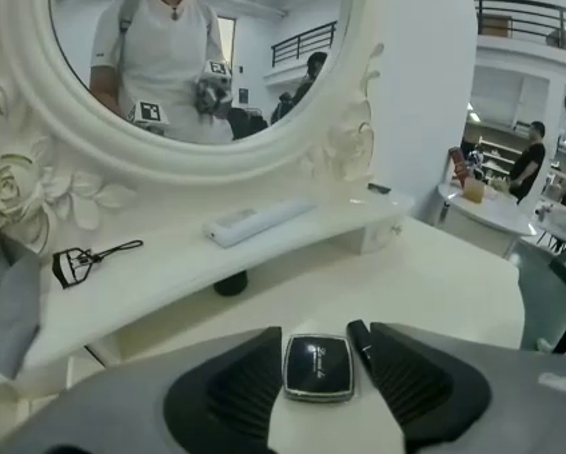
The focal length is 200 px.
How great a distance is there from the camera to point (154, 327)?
22.1 cm

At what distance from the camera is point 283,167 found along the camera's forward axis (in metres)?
0.31

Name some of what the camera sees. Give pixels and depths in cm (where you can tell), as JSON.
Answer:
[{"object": "compact", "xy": [318, 367], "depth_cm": 16.4}, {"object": "shelf", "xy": [176, 250], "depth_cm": 21.2}, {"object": "slim stick", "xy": [358, 339], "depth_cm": 18.7}, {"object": "eyelash curler", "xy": [88, 262]}]

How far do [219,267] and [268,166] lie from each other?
0.535 feet

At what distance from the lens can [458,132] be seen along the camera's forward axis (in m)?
0.95

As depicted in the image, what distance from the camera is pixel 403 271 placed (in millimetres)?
309

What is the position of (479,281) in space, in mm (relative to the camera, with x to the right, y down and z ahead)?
(369, 105, 266)

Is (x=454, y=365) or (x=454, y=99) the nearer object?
(x=454, y=365)

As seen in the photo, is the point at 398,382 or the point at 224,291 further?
the point at 224,291

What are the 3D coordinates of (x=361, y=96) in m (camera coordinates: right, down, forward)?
(0.142, -0.255, 0.331)

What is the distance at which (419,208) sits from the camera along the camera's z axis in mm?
877

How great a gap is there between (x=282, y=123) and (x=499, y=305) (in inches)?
19.11

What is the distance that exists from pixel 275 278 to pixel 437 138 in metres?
0.93

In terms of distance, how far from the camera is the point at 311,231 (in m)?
0.25

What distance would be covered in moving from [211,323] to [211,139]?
592mm

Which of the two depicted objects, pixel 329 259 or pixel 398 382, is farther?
pixel 329 259

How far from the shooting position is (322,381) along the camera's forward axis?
15.2 cm

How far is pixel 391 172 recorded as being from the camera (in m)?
0.53
